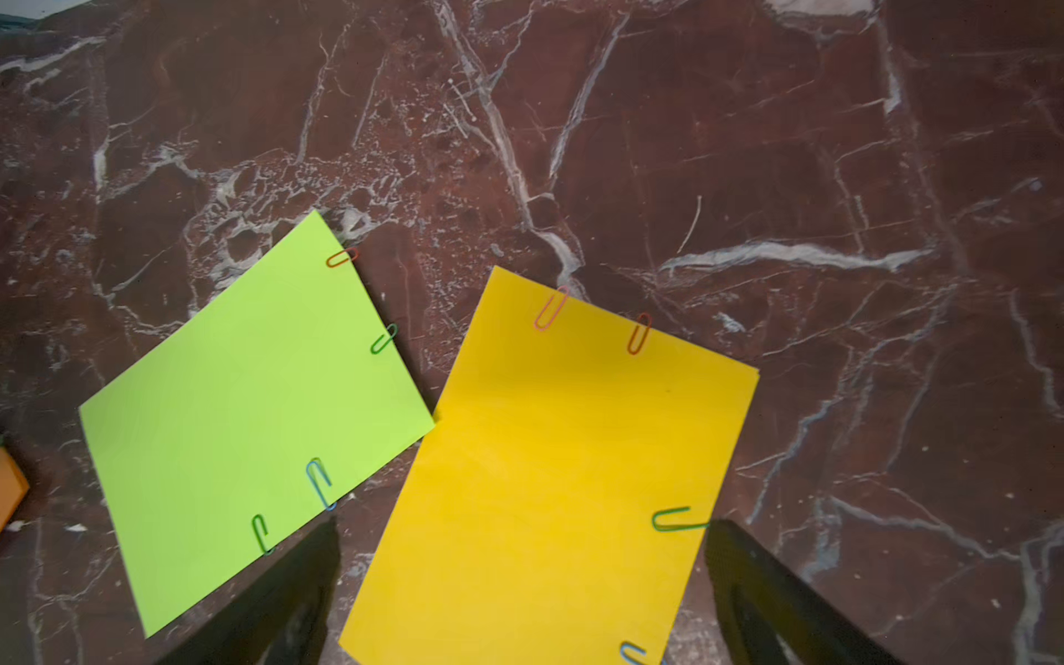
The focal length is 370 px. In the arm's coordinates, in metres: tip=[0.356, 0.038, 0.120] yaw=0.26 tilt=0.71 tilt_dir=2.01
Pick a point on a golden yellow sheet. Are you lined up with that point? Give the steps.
Golden yellow sheet: at (546, 460)
Spot straight below the gripper: (554, 479)
Error right in the picture ≈ -0.005 m
Error up in the picture ≈ 0.009 m
Picture right, in the arm's axes = (cos(yaw), sin(yaw)) = (cos(0.26), sin(0.26)) = (0.966, 0.257)
Picture up, in the arm's axes = (-sin(yaw), cos(yaw)) = (-0.257, 0.966)
Move = error right × picture right + error up × picture up = -0.005 × (0.966, 0.257) + 0.009 × (-0.257, 0.966) = (-0.007, 0.007) m
New position = tip + move = (0.356, 0.038) + (-0.007, 0.007) = (0.349, 0.045) m
Distance to move = √((-0.007)² + 0.007²) = 0.010 m
Lined up (within 0.02 m)? 0.010 < 0.02, so yes
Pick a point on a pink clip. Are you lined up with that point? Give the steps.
Pink clip: at (551, 308)
Spot straight below the gripper: (554, 479)
Error right in the picture ≈ -0.001 m
Error up in the picture ≈ 0.086 m
Picture right, in the arm's axes = (cos(yaw), sin(yaw)) = (cos(0.26), sin(0.26)) = (0.966, 0.257)
Picture up, in the arm's axes = (-sin(yaw), cos(yaw)) = (-0.257, 0.966)
Move = error right × picture right + error up × picture up = -0.001 × (0.966, 0.257) + 0.086 × (-0.257, 0.966) = (-0.023, 0.083) m
New position = tip + move = (0.356, 0.038) + (-0.023, 0.083) = (0.333, 0.121) m
Distance to move = √((-0.023)² + 0.083²) = 0.086 m
Lined up (within 0.02 m)? 0.086 ≥ 0.02, so no
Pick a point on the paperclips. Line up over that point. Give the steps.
Paperclips: at (341, 257)
Spot straight below the gripper: (554, 479)
Error right in the picture ≈ -0.137 m
Error up in the picture ≈ 0.122 m
Picture right, in the arm's axes = (cos(yaw), sin(yaw)) = (cos(0.26), sin(0.26)) = (0.966, 0.257)
Picture up, in the arm's axes = (-sin(yaw), cos(yaw)) = (-0.257, 0.966)
Move = error right × picture right + error up × picture up = -0.137 × (0.966, 0.257) + 0.122 × (-0.257, 0.966) = (-0.164, 0.083) m
New position = tip + move = (0.356, 0.038) + (-0.164, 0.083) = (0.192, 0.121) m
Distance to move = √((-0.164)² + 0.083²) = 0.184 m
Lined up to begin with (within 0.02 m)? 0.184 ≥ 0.02, so no
